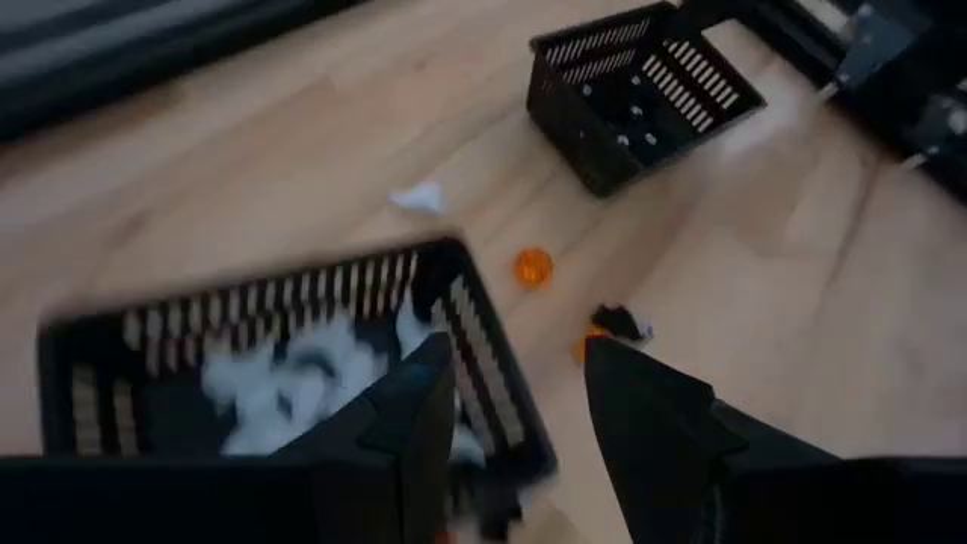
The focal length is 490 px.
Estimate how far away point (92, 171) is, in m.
0.24
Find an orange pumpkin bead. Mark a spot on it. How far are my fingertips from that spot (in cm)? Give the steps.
Where the fingertips would meet: at (532, 362), depth ≈ 11.0 cm
Orange pumpkin bead: at (532, 266), depth ≈ 28.8 cm
Ahead = object depth − fingertip depth = 28.8 − 11.0 = 17.8 cm
Right of the fingertips ≈ 1.7 cm
Down from the fingertips ≈ -2.5 cm
Distance = √(ahead² + right² + down²) = √(17.8² + 1.7² + (-2.5)²) = 18.1 cm
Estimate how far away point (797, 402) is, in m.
0.31
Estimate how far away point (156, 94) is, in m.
0.26
